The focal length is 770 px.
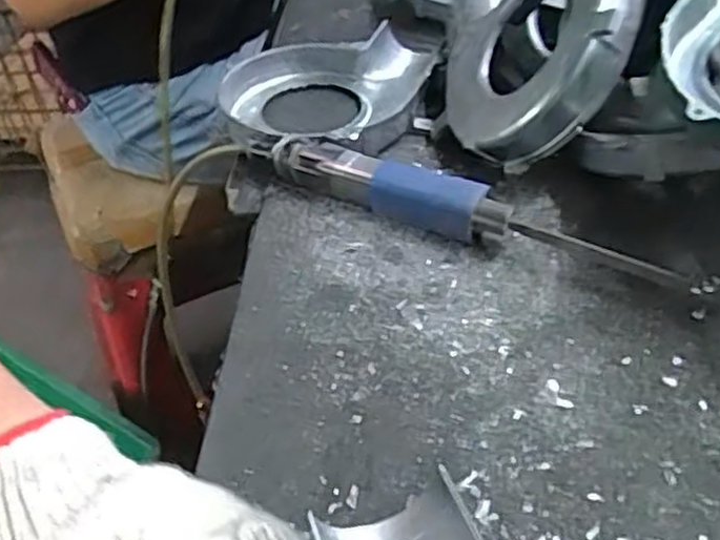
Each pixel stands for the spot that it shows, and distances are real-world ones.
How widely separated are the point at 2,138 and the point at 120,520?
1.754m

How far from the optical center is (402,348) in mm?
414

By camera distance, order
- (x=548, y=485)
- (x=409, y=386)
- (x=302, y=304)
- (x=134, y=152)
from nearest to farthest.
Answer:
(x=548, y=485), (x=409, y=386), (x=302, y=304), (x=134, y=152)

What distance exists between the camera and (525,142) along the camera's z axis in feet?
1.600

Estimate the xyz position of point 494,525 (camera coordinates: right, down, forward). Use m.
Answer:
(0.058, 0.111, 0.336)

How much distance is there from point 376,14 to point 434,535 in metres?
0.537

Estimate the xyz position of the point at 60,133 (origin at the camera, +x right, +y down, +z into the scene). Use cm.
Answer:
(-39.4, -17.9, 99.9)

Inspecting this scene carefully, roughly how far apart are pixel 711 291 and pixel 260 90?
38.7 centimetres

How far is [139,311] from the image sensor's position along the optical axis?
3.180 feet

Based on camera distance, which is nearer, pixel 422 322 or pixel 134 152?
pixel 422 322

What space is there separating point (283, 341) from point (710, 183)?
27.8 centimetres

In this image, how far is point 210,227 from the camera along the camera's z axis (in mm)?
953

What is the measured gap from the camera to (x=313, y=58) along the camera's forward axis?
0.637m

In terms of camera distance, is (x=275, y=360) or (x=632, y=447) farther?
(x=275, y=360)

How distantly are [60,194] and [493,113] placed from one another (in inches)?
26.06

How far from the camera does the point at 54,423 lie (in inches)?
11.76

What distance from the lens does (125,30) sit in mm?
845

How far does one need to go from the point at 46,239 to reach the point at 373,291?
161.4cm

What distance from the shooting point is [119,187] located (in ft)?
3.140

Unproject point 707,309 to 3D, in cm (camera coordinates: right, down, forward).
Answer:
(18.5, 2.1, 41.7)

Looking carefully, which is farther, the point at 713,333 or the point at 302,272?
the point at 302,272

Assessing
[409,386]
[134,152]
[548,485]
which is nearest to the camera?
[548,485]

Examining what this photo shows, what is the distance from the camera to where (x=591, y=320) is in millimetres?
415
